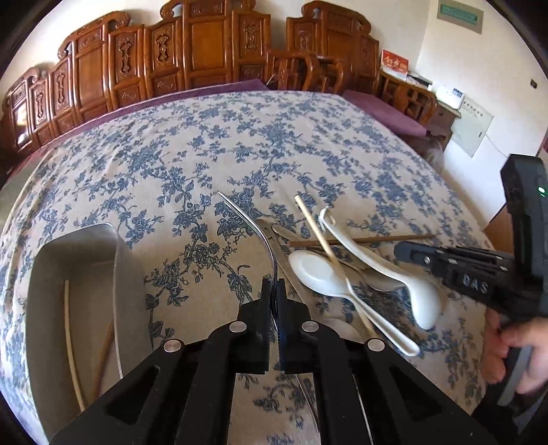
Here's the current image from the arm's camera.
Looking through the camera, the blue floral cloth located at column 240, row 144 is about 309 mm away.
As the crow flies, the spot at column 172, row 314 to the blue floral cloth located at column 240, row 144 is 263 mm.
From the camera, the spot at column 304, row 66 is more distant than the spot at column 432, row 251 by 492 mm.
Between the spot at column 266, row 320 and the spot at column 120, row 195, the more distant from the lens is the spot at column 120, row 195.
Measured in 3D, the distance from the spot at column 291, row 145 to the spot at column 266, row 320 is 289 mm.
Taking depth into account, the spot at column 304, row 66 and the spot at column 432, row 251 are 832 mm apart.
